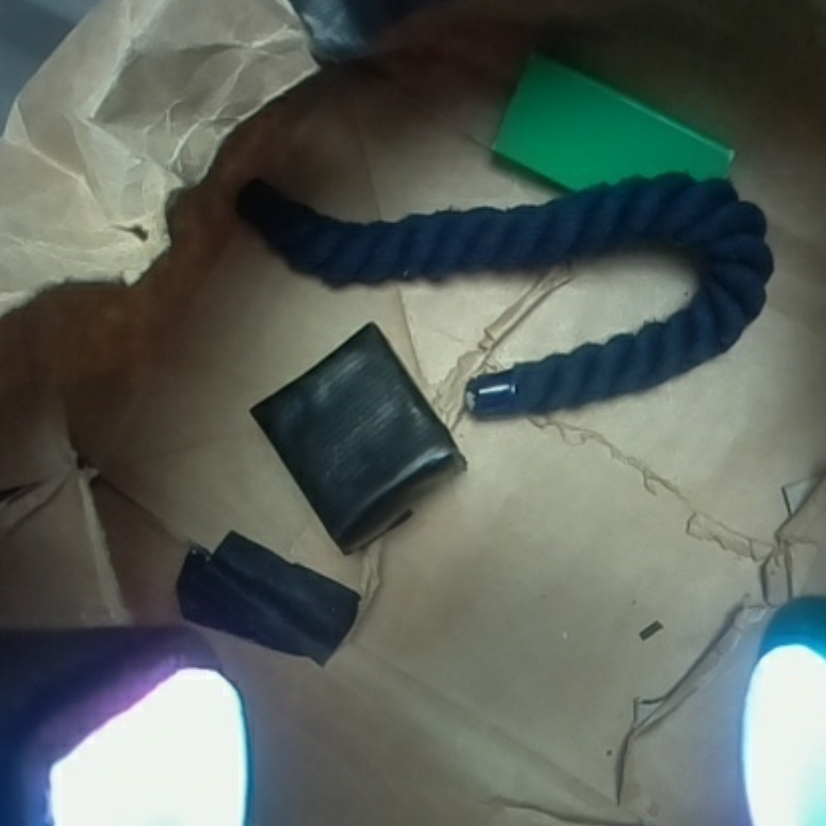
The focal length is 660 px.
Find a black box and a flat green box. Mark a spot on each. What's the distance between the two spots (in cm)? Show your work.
Black box: at (357, 438), depth ~ 17.3 cm
Flat green box: at (608, 133), depth ~ 17.3 cm
Offset across the image ~ 10.5 cm
Depth offset = 17.3 - 17.3 = 0.0 cm
Distance = sqrt(offset across the image**2 + depth offset**2) = sqrt(10.5**2 + 0.0**2) = 10.5 cm
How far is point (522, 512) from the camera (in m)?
0.199
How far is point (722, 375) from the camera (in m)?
0.195
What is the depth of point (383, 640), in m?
0.201
